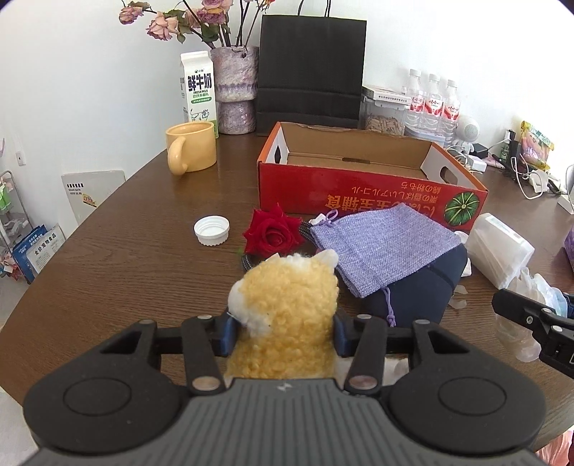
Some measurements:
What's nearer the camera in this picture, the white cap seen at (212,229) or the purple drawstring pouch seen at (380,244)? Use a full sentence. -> In the comparison between the white cap seen at (212,229) and the purple drawstring pouch seen at (380,244), the closer to the camera is the purple drawstring pouch.
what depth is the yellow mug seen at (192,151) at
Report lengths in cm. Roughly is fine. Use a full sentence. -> The range from the camera to the yellow mug seen at (192,151) is 44 cm.
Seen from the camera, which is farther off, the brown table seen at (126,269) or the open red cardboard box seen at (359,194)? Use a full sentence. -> Between the brown table seen at (126,269) and the open red cardboard box seen at (359,194), the object deeper in the scene is the open red cardboard box.
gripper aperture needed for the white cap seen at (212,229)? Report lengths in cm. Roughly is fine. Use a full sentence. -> Side to side, the width of the white cap seen at (212,229) is about 4 cm.
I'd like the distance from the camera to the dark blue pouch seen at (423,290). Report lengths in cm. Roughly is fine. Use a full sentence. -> The distance between the lens and the dark blue pouch seen at (423,290) is 21 cm.
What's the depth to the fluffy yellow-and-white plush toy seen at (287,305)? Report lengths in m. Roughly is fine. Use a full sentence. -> In this image, the depth of the fluffy yellow-and-white plush toy seen at (287,305) is roughly 0.11 m.
